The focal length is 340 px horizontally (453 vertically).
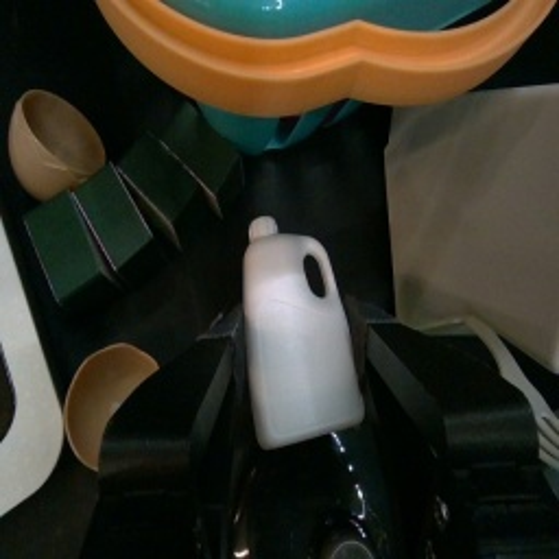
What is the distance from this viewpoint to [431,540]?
81mm

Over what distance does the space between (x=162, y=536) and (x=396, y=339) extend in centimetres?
7.2

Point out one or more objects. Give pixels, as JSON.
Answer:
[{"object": "handle", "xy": [298, 328]}]

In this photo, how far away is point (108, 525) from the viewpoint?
68 mm

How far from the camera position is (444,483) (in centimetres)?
7.3

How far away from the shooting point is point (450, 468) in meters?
0.071

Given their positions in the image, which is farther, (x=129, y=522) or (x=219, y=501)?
(x=219, y=501)

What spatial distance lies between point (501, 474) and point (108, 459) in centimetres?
8.2

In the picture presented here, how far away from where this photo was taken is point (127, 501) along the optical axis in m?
0.071

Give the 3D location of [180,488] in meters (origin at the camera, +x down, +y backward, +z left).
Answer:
(0.033, -0.071, 0.021)

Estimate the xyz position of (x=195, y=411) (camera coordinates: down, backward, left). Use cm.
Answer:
(2.3, -7.8, 1.9)

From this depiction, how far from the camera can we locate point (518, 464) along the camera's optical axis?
71 millimetres

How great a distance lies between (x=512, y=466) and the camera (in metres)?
0.071

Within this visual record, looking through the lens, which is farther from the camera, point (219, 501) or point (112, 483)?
point (219, 501)

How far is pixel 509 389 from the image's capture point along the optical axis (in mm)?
76

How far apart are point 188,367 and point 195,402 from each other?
16 millimetres

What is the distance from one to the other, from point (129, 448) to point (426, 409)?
0.066m
